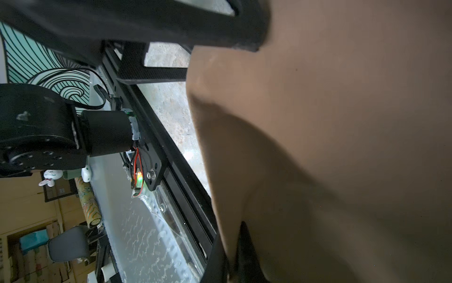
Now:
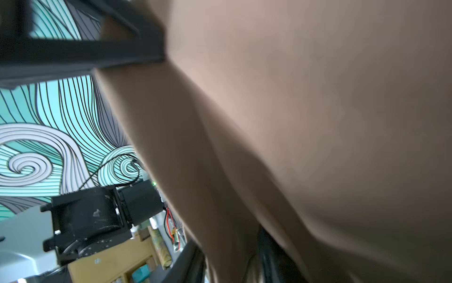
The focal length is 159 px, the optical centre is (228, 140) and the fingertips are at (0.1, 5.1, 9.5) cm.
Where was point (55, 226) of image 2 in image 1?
out of view
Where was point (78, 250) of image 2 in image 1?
[10, 155]
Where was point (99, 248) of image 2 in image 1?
[40, 164]
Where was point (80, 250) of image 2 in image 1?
[12, 156]
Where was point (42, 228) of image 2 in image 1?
out of view
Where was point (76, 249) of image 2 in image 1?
[5, 154]
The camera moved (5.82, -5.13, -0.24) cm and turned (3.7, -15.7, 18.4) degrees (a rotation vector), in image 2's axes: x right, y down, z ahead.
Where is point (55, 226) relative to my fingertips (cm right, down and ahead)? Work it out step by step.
Match in image 1: out of view, so can't triangulate
Depth: about 20.5 cm
Right of the camera: about -22.4 cm
Down from the camera: about 10.4 cm
From the fingertips = (right, down, depth) - fingertips = (-22.4, 10.4, 20.5) - (0.1, 5.1, 9.5) = (-22.5, 5.3, 11.0) cm
Would the fingertips close on that exact spot? no
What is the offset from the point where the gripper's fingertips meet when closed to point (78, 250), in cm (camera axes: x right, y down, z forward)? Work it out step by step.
Match in image 1: (10, 155)
Lens distortion: small, but non-square pixels can throw off triangulation
Depth: about 21.1 cm
Right of the camera: about -20.0 cm
Down from the camera: about 13.6 cm
From the fingertips = (right, down, depth) - fingertips = (-20.0, 13.6, 21.1) - (0.1, 5.1, 9.5) = (-20.1, 8.5, 11.6) cm
Would the fingertips close on that exact spot? no
